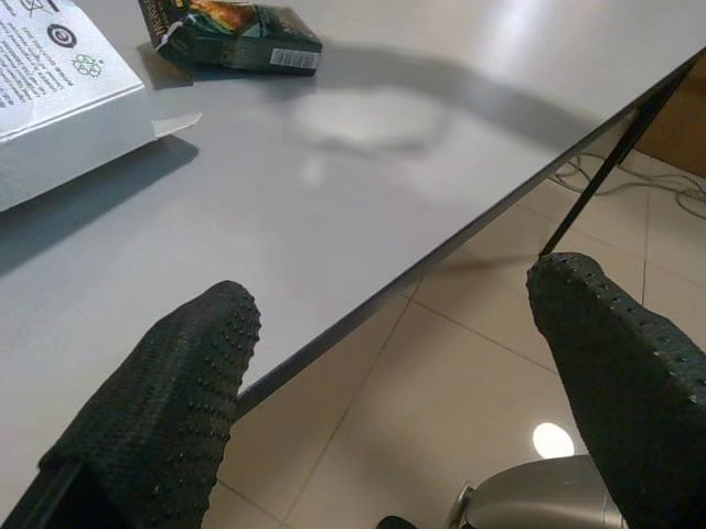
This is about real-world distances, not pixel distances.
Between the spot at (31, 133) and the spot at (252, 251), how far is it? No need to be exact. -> 8 centimetres
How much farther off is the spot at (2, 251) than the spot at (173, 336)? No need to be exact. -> 9 centimetres
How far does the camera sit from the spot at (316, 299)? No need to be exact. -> 18 centimetres
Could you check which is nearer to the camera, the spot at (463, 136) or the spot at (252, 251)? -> the spot at (252, 251)
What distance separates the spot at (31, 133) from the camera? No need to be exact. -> 14 centimetres
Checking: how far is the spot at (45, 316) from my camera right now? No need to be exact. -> 15 centimetres
